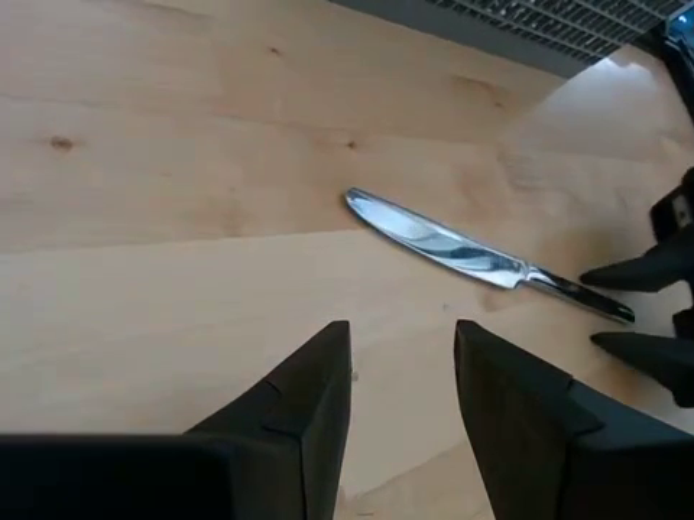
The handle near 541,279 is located 17 cm from the end effector's fingertips.
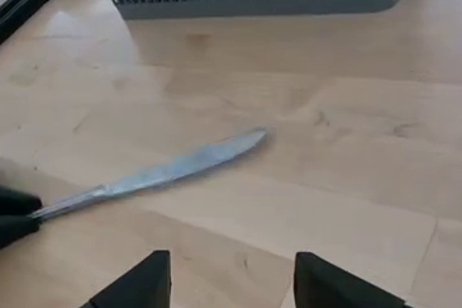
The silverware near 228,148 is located 18 cm from the end effector's fingertips.
